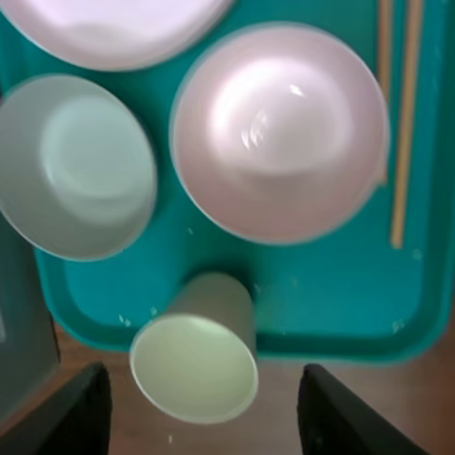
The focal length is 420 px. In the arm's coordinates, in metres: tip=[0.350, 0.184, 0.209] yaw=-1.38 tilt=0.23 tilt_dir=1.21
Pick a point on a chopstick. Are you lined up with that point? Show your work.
Chopstick: pixel (408, 103)
Spot straight below the gripper: (262, 194)
Gap right in the image ≈ 0.086 m
Gap up in the image ≈ 0.059 m
Image right, in the arm's axes = (cos(yaw), sin(yaw)) = (cos(-1.38), sin(-1.38)) = (0.190, -0.982)
Image up, in the arm's axes = (-sin(yaw), cos(yaw)) = (0.982, 0.190)
Move = gap right × image right + gap up × image up = 0.086 × (0.190, -0.982) + 0.059 × (0.982, 0.190) = (0.074, -0.073) m
New position = tip + move = (0.350, 0.184) + (0.074, -0.073) = (0.424, 0.111) m
Length of the move = √(0.074² + (-0.073)²) = 0.104 m
Lined up (within 0.02 m)? 0.104 ≥ 0.02, so no
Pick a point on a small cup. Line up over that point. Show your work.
Small cup: pixel (193, 348)
Spot straight below the gripper: (262, 194)
Gap right in the image ≈ -0.034 m
Gap up in the image ≈ -0.084 m
Image right, in the arm's axes = (cos(yaw), sin(yaw)) = (cos(-1.38), sin(-1.38)) = (0.190, -0.982)
Image up, in the arm's axes = (-sin(yaw), cos(yaw)) = (0.982, 0.190)
Move = gap right × image right + gap up × image up = -0.034 × (0.190, -0.982) + (-0.084) × (0.982, 0.190) = (-0.089, 0.017) m
New position = tip + move = (0.350, 0.184) + (-0.089, 0.017) = (0.261, 0.201) m
Length of the move = √((-0.089)² + 0.017²) = 0.091 m
Already lined up (within 0.02 m)? 0.091 ≥ 0.02, so no
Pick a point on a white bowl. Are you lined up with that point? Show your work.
White bowl: pixel (69, 156)
Spot straight below the gripper: (262, 194)
Gap right in the image ≈ -0.144 m
Gap up in the image ≈ 0.020 m
Image right, in the arm's axes = (cos(yaw), sin(yaw)) = (cos(-1.38), sin(-1.38)) = (0.190, -0.982)
Image up, in the arm's axes = (-sin(yaw), cos(yaw)) = (0.982, 0.190)
Move = gap right × image right + gap up × image up = -0.144 × (0.190, -0.982) + 0.020 × (0.982, 0.190) = (-0.008, 0.145) m
New position = tip + move = (0.350, 0.184) + (-0.008, 0.145) = (0.342, 0.329) m
Length of the move = √((-0.008)² + 0.145²) = 0.145 m
Lined up (within 0.02 m)? 0.145 ≥ 0.02, so no
